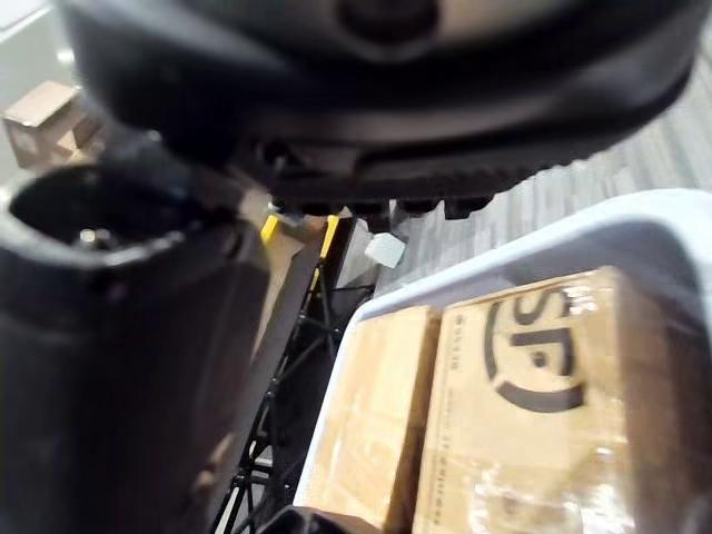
Q: Calculate the distance from point x=207, y=228 to the printed box seen at x=534, y=367. I need it in cm. Round it. Tell me briefly.
A: ~16 centimeters
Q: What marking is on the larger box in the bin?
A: black letters "SF" with a curved line
Q: distance from camera to the printed box seen at x=534, y=367 (cm)? Round it. Tell me briefly.
A: The printed box seen at x=534, y=367 sits about 16 centimeters away.
Q: Does point x=497, y=476 lie farther from the camera than point x=693, y=363? Write 1 for yes and 0 for no.
A: 1
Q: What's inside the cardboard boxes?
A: I can't tell, because the boxes are closed.
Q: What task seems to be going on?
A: handling or sorting parcels
Q: Order point x=632, y=349 and point x=204, y=277 by distance to the camera: which is closest? Tell me briefly.
A: Point x=204, y=277 is closer to the camera.
